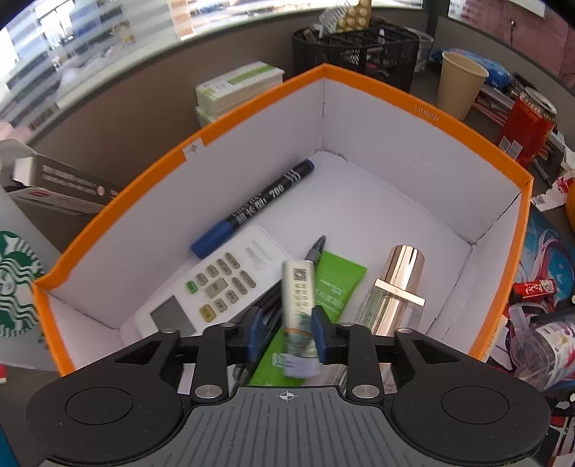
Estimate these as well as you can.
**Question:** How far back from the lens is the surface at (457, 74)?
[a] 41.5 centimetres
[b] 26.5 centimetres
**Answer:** b

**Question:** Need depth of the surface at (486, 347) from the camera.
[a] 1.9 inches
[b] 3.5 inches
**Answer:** b

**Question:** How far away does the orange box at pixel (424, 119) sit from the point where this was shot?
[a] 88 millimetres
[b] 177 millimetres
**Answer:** b

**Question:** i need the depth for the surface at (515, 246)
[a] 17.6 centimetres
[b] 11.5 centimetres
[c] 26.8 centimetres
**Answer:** b

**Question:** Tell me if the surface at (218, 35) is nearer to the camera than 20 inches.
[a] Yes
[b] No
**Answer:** a

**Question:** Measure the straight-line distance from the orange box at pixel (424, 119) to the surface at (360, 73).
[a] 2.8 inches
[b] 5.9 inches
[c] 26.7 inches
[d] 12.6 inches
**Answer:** b

